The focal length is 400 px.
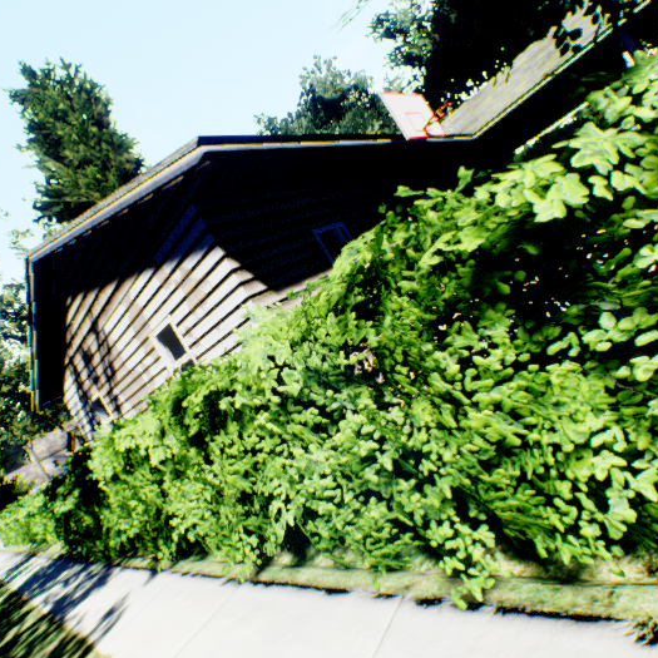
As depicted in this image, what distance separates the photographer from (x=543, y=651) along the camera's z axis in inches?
82.6

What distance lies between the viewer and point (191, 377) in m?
3.94

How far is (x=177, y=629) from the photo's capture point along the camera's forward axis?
4.13m

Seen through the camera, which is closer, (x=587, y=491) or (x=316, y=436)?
(x=587, y=491)

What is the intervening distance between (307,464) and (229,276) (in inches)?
135

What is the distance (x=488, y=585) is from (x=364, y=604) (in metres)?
1.09

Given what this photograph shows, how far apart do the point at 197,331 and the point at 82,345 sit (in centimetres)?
521

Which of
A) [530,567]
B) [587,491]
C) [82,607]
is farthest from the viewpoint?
[82,607]

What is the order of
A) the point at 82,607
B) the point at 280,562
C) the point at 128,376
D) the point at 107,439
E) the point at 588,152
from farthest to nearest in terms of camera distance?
the point at 128,376 → the point at 82,607 → the point at 107,439 → the point at 280,562 → the point at 588,152

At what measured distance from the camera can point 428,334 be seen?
2360 mm

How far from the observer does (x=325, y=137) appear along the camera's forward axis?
20.1 ft

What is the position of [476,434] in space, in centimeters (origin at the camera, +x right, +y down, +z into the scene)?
(76, 54, 216)

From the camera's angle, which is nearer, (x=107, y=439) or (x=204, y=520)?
(x=204, y=520)

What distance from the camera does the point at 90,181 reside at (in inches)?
683

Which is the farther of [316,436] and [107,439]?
[107,439]

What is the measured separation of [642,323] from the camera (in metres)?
1.69

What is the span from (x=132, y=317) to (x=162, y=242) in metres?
2.26

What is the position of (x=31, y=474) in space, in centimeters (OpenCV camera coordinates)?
(-5383, 2616, 6937)

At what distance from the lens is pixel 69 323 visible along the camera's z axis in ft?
32.3

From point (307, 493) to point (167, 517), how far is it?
3462 millimetres

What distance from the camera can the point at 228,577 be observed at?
462cm

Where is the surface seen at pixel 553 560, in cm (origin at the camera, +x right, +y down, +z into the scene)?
(141, 146, 269)

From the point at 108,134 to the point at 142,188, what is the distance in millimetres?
15723
